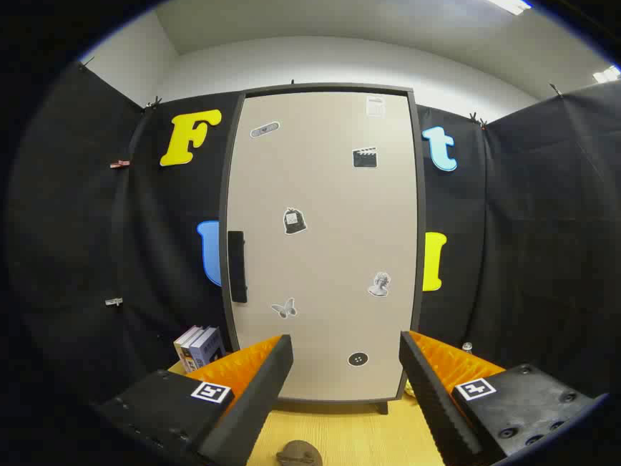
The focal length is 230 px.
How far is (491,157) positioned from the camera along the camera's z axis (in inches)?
33.32

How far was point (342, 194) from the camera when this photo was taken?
1.311 feet

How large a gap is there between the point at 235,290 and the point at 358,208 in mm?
290

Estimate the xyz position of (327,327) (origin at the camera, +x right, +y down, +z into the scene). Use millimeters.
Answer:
(26, 202, 406)

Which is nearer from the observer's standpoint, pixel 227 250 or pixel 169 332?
pixel 227 250

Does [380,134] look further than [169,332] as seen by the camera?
No

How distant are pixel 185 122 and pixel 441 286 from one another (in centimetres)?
151.7

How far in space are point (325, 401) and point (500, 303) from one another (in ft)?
2.855

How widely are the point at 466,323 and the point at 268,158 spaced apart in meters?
1.162

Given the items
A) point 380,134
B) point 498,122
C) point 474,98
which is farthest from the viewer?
point 474,98

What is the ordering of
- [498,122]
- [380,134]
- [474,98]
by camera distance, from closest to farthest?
[380,134] → [498,122] → [474,98]

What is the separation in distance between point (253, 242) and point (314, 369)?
0.320 metres

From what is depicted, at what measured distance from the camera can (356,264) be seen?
0.397 m

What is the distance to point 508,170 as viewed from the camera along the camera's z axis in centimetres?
74.5

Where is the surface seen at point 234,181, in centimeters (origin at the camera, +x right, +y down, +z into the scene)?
(-15.0, -11.3, 43.0)

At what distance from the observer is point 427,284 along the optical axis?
2.957ft

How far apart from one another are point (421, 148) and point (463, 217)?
2.330 ft

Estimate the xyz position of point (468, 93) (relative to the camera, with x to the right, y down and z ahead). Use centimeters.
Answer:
(90.2, -99.1, 92.4)

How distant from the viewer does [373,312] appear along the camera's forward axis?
1.291 feet

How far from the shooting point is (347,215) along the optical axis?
39.8 cm

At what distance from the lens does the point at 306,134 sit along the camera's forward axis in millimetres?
410

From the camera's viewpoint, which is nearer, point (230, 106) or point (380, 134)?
point (380, 134)

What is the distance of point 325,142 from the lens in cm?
40.5
